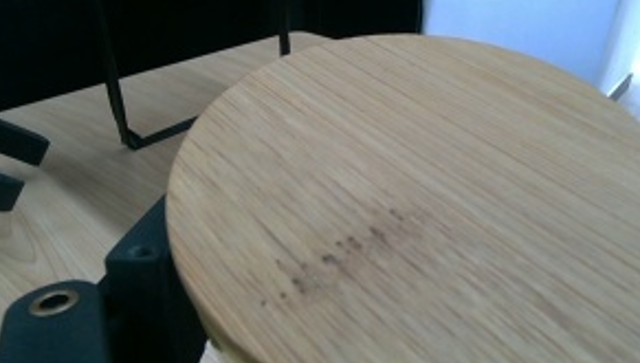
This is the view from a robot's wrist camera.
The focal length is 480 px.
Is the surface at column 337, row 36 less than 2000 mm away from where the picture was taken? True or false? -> True.
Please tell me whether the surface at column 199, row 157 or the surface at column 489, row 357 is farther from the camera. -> From the camera's viewpoint, the farther of the surface at column 199, row 157 and the surface at column 489, row 357 is the surface at column 199, row 157.
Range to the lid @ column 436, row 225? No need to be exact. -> From where the picture was taken, the lid @ column 436, row 225 is about 69 mm away.
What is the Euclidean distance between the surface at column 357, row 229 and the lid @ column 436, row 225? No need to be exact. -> The segment joining the surface at column 357, row 229 and the lid @ column 436, row 225 has a length of 12 mm.
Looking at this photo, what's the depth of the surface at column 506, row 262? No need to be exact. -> The surface at column 506, row 262 is at a depth of 63 mm.
